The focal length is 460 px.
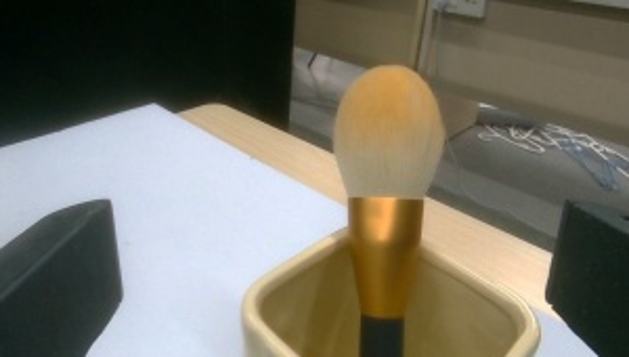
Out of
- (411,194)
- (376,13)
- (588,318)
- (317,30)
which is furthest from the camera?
(317,30)

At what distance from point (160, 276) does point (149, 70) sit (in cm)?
95.8

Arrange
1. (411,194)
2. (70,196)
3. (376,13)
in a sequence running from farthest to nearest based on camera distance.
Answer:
(376,13)
(70,196)
(411,194)

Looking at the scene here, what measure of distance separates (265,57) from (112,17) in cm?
43.1

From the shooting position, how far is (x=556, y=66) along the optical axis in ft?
4.554

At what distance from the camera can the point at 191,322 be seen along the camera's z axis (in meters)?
0.284

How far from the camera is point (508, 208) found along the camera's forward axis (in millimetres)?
1665

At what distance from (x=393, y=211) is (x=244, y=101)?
1.260 metres

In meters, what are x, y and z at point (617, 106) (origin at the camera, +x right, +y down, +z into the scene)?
(0.852, -0.204, 1.331)

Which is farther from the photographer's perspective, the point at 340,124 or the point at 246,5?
the point at 246,5

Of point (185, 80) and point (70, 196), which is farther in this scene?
point (185, 80)

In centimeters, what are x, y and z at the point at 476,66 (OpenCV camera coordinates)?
(53.6, -37.3, 154.7)

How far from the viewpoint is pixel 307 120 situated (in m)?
2.336

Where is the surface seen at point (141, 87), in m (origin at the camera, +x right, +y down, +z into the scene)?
(-0.443, -0.234, 1.144)

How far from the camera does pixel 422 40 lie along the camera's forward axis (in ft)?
5.267

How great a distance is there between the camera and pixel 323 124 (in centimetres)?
231.2

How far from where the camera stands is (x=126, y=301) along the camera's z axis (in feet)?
0.969

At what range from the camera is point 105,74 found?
41.04 inches

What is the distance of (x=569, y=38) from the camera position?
1.337m

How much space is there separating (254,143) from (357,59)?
1.396m

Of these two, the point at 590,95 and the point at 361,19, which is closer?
the point at 590,95

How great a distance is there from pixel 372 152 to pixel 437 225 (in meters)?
0.258

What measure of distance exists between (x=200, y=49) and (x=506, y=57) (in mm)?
947
